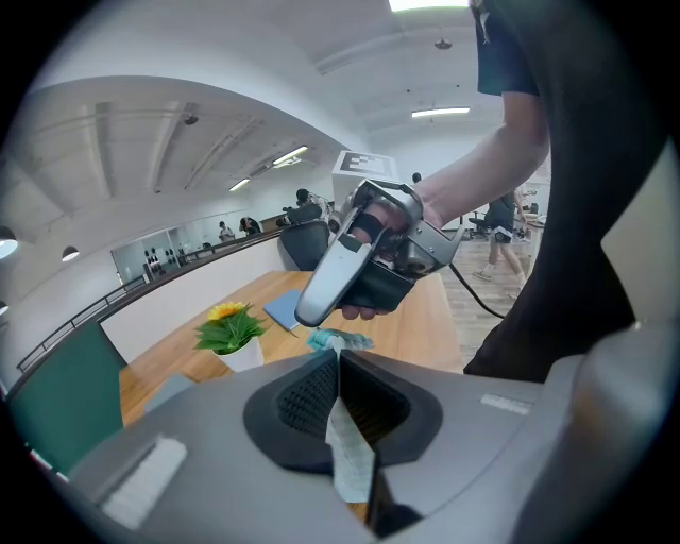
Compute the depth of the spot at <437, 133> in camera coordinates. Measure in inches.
about 116.4 in
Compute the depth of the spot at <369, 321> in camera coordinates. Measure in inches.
about 17.4 in
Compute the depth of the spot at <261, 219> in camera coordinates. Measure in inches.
about 202.9 in
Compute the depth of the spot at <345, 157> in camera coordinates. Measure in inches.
about 6.1 in
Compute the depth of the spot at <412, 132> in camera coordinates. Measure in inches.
about 125.3 in
